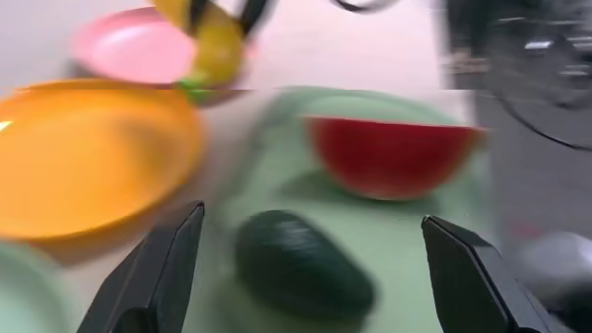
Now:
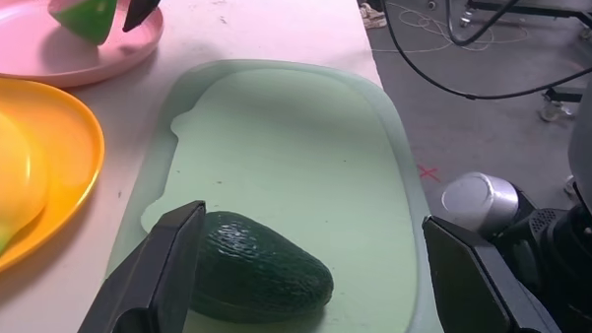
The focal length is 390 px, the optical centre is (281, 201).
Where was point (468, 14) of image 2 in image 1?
[583, 66]
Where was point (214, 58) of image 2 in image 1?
[301, 84]
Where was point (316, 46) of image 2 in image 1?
[402, 82]
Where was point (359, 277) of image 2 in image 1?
[405, 298]
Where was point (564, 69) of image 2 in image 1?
out of view
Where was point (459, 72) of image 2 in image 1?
[566, 127]
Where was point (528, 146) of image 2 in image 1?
out of view
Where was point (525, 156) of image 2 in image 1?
out of view
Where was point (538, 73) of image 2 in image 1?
out of view
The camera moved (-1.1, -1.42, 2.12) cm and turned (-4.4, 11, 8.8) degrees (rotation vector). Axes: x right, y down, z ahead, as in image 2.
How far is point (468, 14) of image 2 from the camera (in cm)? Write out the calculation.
Match in image 1: (583, 66)
Lens distortion: small
Without the rotation = (583, 66) rotated by (4.4, -11, -8.8) degrees = (462, 13)
Disparity in x = 462 - 468 = -6 px, too small to triangulate
Estimated depth ≈ 256.0 cm
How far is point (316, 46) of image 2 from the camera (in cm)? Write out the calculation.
Match in image 1: (402, 82)
Lens distortion: small
Without the rotation = (402, 82) rotated by (4.4, -11, -8.8) degrees = (305, 42)
Disparity in x = 305 - 316 = -11 px
Pixels from centre = 305 - 281 = 24 px
Depth = (focal length · move right - pixels from centre · move ahead) / disparity = (390 · (-1.1) - 24 · 2.12) / (-11) = (-429 - 50.88) / (-11) = -479.88 / (-11) = 43.6 cm
